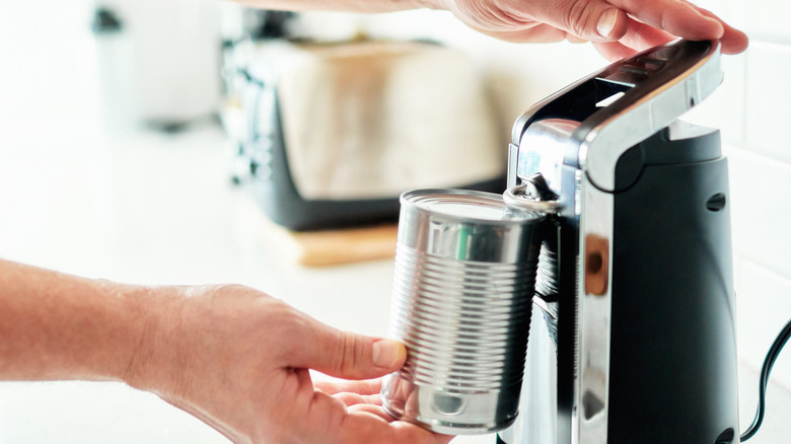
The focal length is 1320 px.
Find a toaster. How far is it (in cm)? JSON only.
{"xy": [361, 128], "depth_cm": 132.4}
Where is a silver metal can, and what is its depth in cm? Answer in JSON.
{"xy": [460, 309], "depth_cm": 63.7}
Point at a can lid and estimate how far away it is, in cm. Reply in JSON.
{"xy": [465, 205], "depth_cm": 69.8}
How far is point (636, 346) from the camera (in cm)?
66.9
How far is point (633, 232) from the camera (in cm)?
65.7
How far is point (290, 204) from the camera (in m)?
1.312
